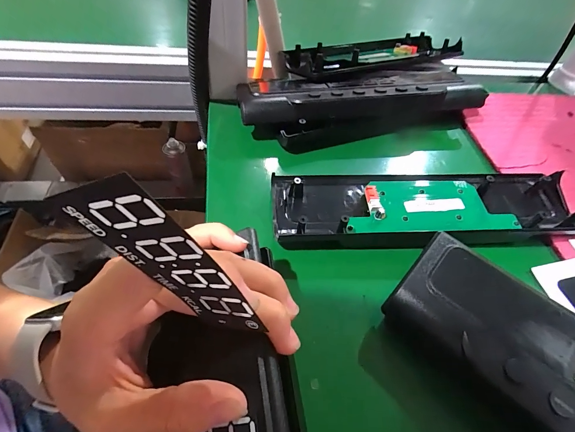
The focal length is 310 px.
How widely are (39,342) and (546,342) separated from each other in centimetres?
27.0

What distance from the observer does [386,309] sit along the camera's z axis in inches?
7.63

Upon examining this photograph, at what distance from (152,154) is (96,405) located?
927mm

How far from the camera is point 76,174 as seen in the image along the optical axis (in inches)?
38.45

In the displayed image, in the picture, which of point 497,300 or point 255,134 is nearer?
point 497,300

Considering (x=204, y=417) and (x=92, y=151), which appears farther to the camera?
(x=92, y=151)

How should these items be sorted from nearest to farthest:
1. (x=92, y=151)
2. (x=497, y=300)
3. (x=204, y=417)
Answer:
1. (x=204, y=417)
2. (x=497, y=300)
3. (x=92, y=151)

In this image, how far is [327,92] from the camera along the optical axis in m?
0.291

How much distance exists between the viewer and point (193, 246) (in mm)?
89

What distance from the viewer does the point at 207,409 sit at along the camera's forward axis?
0.394ft

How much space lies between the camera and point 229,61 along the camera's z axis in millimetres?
310

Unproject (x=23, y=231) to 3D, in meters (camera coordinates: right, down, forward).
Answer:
(-0.706, 0.040, 0.829)

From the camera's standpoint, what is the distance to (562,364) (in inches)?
6.28

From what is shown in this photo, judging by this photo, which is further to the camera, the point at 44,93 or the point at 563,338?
the point at 44,93

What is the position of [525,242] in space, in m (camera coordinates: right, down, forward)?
(0.188, 0.021, 0.245)

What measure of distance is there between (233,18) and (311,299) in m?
0.259

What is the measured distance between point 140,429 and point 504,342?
0.590 feet

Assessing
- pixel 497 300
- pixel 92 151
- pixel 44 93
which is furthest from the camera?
pixel 92 151

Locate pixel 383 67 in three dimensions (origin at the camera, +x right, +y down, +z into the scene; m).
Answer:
(0.107, -0.165, 0.345)

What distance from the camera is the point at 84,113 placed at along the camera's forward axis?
0.406 m

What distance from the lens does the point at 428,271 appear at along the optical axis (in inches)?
7.45

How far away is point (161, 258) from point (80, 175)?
107.5cm

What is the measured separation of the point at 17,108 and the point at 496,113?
0.580m
